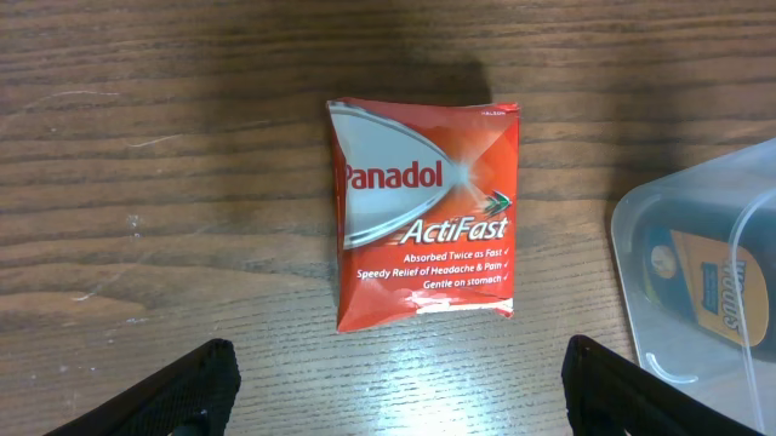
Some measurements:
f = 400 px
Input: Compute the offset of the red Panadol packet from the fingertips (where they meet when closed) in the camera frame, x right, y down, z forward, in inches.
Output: (0.5, -2.2, 1.6)
